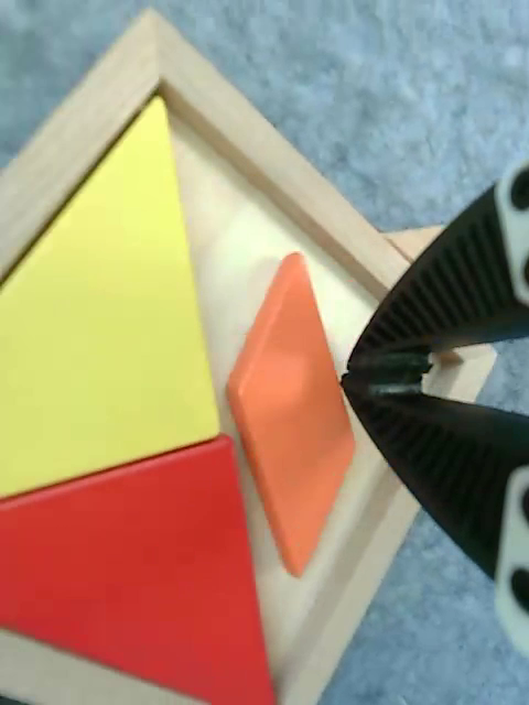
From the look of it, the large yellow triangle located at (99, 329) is 9.4 centimeters from the camera.
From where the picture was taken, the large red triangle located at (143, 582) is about 10.0 centimeters away.
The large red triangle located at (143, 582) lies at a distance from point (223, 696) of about 3.4 centimeters.
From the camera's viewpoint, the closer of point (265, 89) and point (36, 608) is point (36, 608).
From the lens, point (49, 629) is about 9.3 centimeters away.
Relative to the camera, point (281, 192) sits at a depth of 11.2 centimeters.
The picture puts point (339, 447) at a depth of 12.2 centimeters.
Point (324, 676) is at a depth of 12.1 centimeters.
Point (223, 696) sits 10.8 centimeters from the camera.
